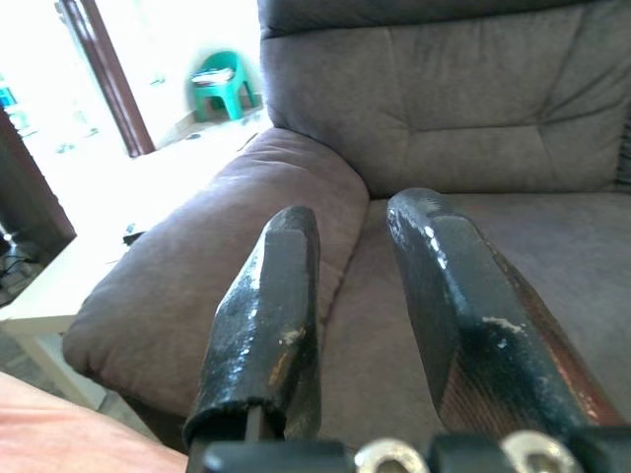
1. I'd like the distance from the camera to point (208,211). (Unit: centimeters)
Close to 53.5cm.
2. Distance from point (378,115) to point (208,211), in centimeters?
approx 37.5cm
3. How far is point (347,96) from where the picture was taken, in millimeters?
Depth: 741mm.
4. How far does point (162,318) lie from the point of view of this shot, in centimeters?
I'd estimate 39.4cm.
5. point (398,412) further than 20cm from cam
Yes
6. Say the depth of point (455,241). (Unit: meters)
0.068m.
